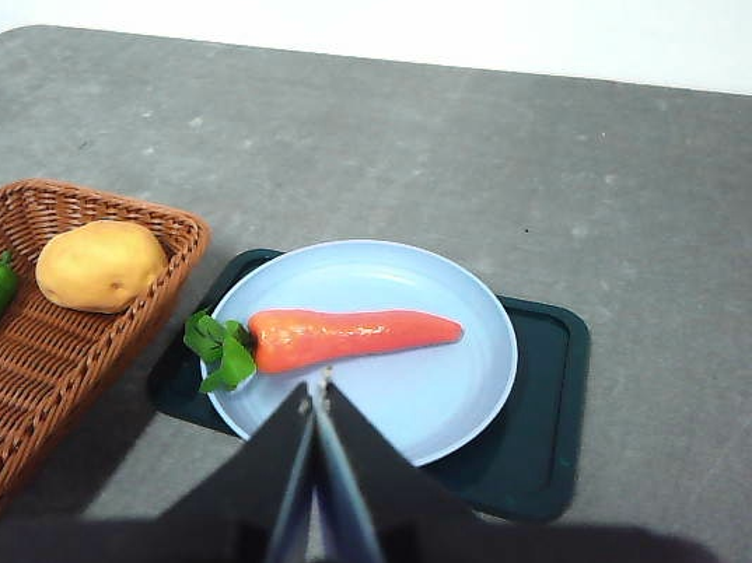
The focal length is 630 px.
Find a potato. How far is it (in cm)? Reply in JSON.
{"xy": [101, 265], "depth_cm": 41.7}
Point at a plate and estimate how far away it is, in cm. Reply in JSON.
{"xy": [444, 391], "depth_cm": 39.2}
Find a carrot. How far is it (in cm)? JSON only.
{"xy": [346, 336], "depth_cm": 39.8}
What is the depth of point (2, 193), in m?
0.491
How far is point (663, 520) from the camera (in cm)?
33.1
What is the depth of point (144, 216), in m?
0.464
